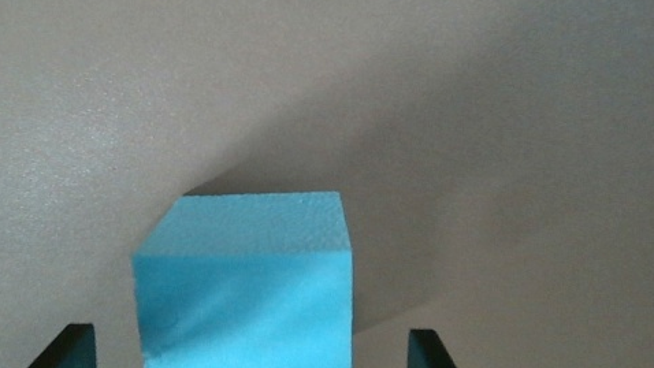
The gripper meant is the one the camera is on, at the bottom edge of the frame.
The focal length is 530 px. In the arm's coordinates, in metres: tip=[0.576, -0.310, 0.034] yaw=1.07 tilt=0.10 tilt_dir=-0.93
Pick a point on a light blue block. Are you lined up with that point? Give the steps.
Light blue block: pixel (244, 275)
Going straight down, the gripper lands at: (252, 355)
Gap right in the image ≈ 0.001 m
Gap up in the image ≈ 0.034 m
Image right, in the arm's axes = (cos(yaw), sin(yaw)) = (cos(1.07), sin(1.07)) = (0.480, 0.877)
Image up, in the arm's axes = (-sin(yaw), cos(yaw)) = (-0.877, 0.480)
Move = gap right · image right + gap up · image up = 0.001 · (0.480, 0.877) + 0.034 · (-0.877, 0.480) = (-0.029, 0.017) m
Target = tip + move = (0.576, -0.310) + (-0.029, 0.017) = (0.547, -0.293) m
Distance to move = √((-0.029)² + 0.017²) = 0.034 m
Lined up (within 0.02 m)? 0.034 ≥ 0.02, so no
